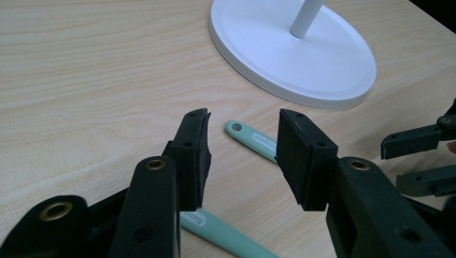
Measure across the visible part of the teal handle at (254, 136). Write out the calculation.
True span ~ 1.4 cm
Edge pixels: (249, 146), (257, 131)
Span in the image = sqrt((257 - 249)**2 + (146 - 131)**2) = 17 px
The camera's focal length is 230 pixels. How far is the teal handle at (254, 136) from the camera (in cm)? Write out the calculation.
Depth = focal length * true span / span in the image = 230 * 1.4 / 17 = 18.9 cm
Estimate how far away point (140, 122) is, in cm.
17.3
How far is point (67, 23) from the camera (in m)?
0.21
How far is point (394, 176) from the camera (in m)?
0.21
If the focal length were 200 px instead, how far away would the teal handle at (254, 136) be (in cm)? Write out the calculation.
Depth = focal length * true span / span in the image = 200 * 1.4 / 17 = 16.5 cm
